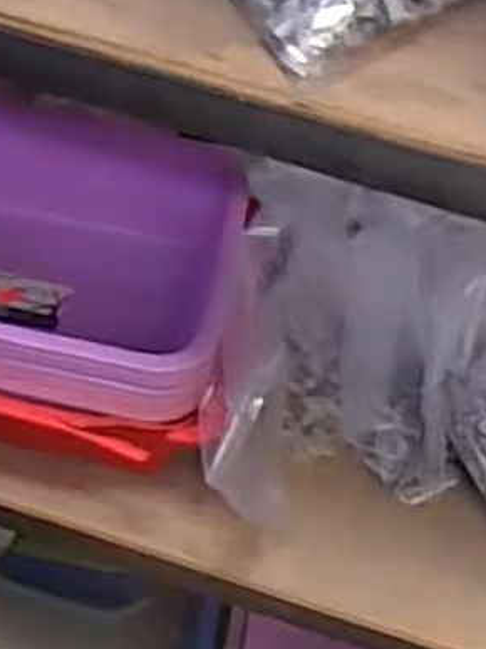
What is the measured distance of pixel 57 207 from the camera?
85.4 centimetres

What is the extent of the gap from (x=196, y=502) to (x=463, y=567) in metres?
0.190

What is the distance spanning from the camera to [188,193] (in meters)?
0.837

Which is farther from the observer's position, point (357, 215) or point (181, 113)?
point (357, 215)

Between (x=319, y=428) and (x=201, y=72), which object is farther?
(x=319, y=428)

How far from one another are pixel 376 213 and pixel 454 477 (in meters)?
0.249

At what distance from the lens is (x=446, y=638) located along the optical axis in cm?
71.7

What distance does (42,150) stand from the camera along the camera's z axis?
0.839 m

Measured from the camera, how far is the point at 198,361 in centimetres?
67.9

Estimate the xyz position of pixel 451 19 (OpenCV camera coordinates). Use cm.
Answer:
(9.9, -14.5, 53.9)

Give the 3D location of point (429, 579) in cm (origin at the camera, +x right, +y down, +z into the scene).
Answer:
(12.7, 17.3, 74.8)

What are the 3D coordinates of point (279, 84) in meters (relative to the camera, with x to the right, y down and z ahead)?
(0.015, -0.102, 0.482)

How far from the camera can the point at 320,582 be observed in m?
0.732

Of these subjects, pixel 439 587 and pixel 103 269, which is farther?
pixel 103 269

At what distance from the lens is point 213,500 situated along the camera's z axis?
771mm

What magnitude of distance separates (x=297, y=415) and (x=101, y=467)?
14.7 cm

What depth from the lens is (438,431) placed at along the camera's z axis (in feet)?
2.603

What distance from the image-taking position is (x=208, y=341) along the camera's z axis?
679mm

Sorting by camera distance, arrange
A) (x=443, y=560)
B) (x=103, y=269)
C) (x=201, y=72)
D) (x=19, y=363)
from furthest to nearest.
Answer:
(x=103, y=269) → (x=443, y=560) → (x=19, y=363) → (x=201, y=72)

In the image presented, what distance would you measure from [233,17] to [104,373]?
25.1 centimetres

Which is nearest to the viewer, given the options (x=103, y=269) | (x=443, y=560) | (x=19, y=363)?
(x=19, y=363)

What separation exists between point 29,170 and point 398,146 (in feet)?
1.425

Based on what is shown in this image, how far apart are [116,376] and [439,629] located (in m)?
0.270
